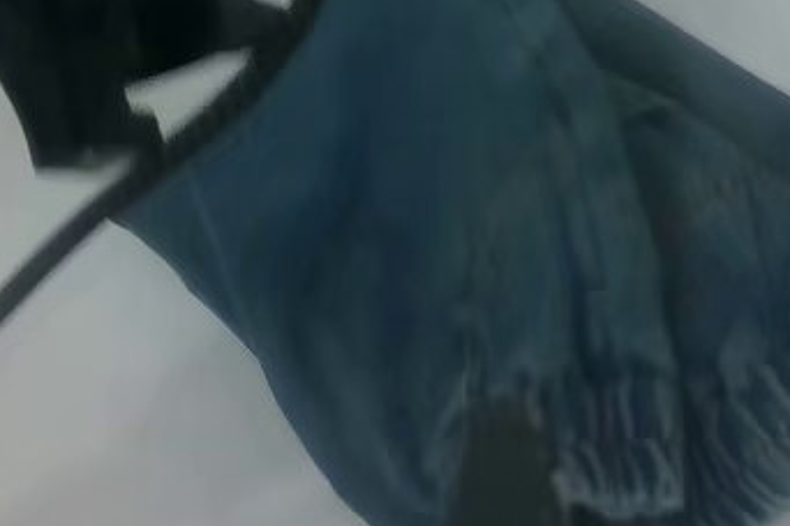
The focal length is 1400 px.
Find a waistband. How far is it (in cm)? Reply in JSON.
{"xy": [724, 91], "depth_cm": 56.1}
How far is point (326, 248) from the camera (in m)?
0.601
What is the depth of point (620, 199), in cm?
54.4
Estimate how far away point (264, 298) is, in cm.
59.4
